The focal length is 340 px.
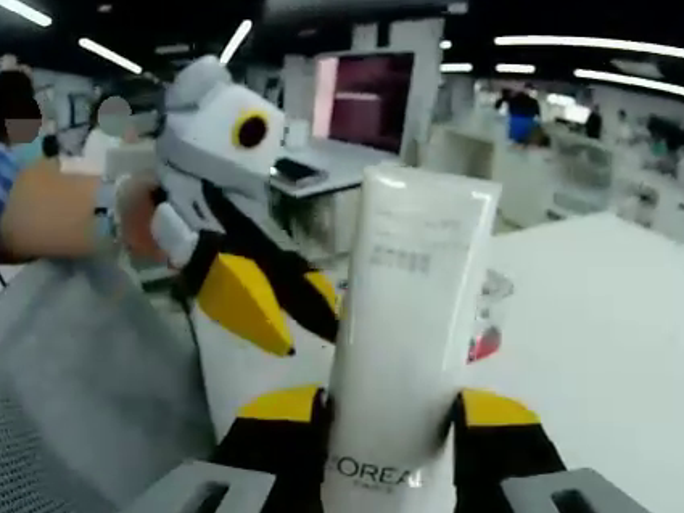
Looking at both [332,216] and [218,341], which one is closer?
[218,341]

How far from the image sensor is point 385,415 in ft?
0.308

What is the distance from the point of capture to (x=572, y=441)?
0.768ft

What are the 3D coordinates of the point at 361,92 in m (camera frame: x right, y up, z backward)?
(0.034, 0.362, -0.695)

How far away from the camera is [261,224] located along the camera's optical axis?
0.217 m

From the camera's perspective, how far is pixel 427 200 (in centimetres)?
9.3

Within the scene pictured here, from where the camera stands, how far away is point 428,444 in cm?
9.3

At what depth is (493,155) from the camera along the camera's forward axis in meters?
2.819

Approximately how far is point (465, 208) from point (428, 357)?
0.145 feet

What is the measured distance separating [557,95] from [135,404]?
5.026 m

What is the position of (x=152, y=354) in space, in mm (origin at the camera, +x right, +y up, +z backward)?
(-196, -101, -300)

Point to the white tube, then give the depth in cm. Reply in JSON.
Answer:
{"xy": [406, 298], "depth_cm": 9.4}

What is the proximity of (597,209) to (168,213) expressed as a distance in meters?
2.092

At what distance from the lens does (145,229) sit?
19.8 centimetres

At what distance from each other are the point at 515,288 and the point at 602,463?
1.098 ft

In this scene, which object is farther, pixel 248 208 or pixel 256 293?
pixel 248 208

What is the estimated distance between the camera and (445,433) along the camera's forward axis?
0.095 meters

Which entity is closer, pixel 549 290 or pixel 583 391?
pixel 583 391
